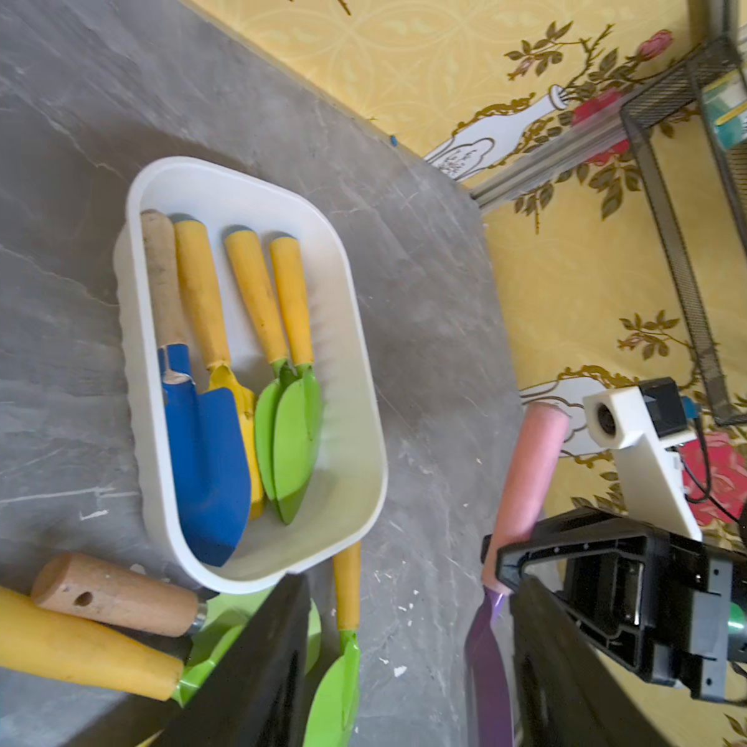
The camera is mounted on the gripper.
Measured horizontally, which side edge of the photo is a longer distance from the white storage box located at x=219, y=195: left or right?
Right.
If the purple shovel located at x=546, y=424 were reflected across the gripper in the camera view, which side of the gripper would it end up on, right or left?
Left.
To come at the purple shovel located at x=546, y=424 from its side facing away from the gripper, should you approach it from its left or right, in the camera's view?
Right.
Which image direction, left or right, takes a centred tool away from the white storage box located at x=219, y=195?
Right.
